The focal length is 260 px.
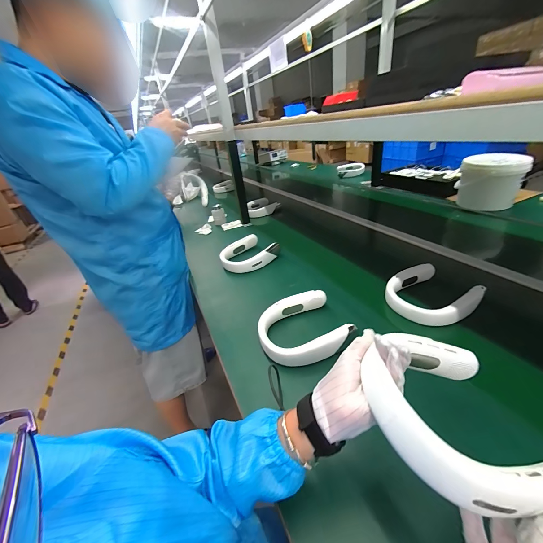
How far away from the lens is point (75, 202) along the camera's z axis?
0.592 m

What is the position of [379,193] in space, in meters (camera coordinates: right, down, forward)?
(0.704, -0.509, 1.676)

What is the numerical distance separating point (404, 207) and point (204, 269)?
1.177 metres

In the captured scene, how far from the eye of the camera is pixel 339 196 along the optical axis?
2182 mm

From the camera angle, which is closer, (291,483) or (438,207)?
(291,483)

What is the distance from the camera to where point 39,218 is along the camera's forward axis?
2.211 feet

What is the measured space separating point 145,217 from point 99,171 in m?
0.190

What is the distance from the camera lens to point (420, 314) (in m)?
0.612

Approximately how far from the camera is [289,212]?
5.184 feet

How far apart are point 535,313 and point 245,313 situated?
1.440 m

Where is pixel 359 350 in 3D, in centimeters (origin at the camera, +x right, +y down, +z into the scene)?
(11.7, 10.5, 34.1)

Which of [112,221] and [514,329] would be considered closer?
[112,221]

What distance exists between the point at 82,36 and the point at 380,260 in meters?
1.429

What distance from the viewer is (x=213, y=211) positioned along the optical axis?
1.380 metres

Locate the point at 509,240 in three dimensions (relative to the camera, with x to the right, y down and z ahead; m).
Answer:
(1.118, -0.146, 1.211)

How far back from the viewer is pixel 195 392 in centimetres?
154.3

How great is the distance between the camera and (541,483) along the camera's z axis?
8.96 inches

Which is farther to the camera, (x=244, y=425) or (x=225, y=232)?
(x=225, y=232)

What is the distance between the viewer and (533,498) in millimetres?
223

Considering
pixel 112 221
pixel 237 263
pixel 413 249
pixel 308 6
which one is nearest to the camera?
pixel 112 221

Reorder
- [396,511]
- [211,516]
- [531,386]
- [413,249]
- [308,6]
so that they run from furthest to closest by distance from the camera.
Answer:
[308,6]
[413,249]
[531,386]
[396,511]
[211,516]

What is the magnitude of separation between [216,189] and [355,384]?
2169 millimetres

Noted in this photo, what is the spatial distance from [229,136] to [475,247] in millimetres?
1299
